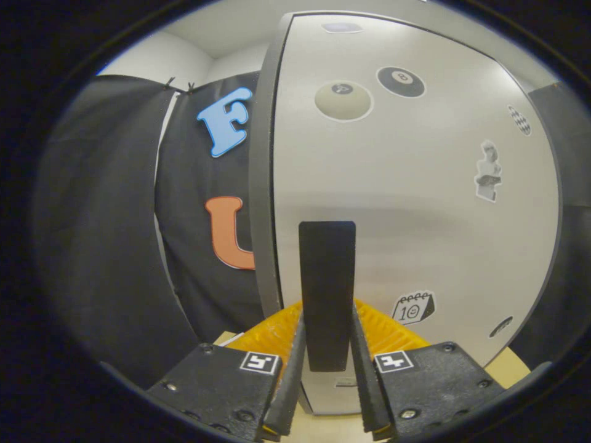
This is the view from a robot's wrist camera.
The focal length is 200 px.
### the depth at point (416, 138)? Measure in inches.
5.4 inches or so.

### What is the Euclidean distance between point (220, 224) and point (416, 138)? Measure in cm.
That's roughly 75.8 centimetres.

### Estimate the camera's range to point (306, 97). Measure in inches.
Estimated at 5.8 inches.

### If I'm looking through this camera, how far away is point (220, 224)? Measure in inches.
Somewhere near 30.2 inches.

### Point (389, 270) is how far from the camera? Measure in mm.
It's 152 millimetres away.

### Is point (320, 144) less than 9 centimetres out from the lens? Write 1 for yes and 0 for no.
0

